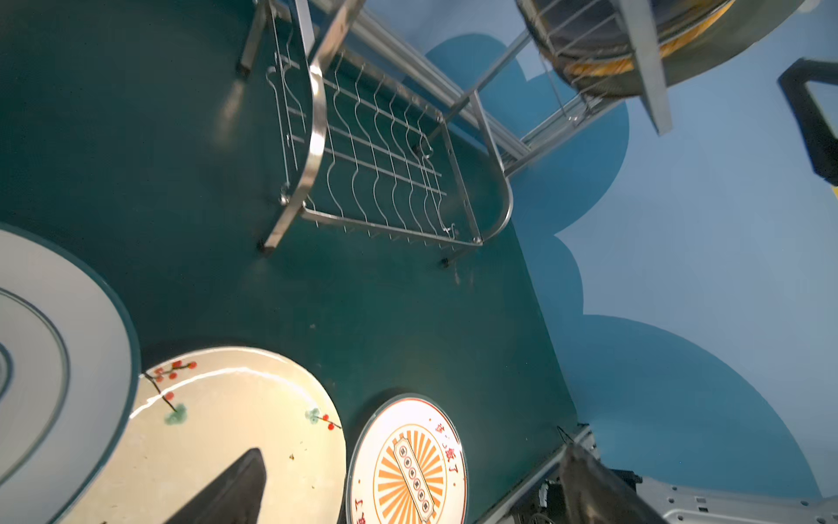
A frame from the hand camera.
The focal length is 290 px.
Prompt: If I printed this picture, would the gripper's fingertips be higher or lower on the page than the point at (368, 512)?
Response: In the picture, the gripper's fingertips appear higher than the point at (368, 512).

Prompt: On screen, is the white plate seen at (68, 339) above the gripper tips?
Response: Yes.

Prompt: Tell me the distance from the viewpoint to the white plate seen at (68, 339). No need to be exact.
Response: Close to 181 mm.

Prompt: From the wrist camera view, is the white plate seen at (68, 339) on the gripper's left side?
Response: yes

